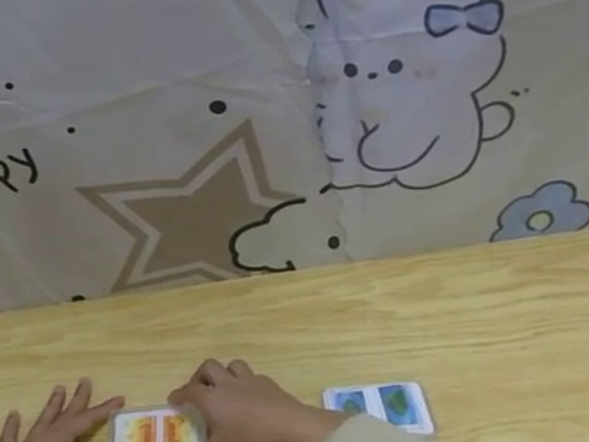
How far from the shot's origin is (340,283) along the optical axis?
27.47 inches

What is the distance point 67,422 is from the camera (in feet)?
1.85

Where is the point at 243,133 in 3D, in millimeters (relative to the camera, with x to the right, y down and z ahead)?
(-43, -80, 601)

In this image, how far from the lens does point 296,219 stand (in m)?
0.67

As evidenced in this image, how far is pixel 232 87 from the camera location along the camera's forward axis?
0.57 metres

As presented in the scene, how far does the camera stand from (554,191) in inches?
27.74

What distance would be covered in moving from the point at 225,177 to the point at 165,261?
11.9 cm

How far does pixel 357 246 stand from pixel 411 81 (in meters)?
0.19

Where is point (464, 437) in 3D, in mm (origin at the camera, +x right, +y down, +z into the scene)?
(126, 182, 567)

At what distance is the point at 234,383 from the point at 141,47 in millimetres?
291

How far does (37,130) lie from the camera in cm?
55.7

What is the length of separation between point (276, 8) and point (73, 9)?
0.15 m

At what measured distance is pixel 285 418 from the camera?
481 millimetres

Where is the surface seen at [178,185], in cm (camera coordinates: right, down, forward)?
(-10.1, -3.5, 62.3)

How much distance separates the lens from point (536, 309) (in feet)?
2.17

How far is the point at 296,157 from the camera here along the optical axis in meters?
0.62
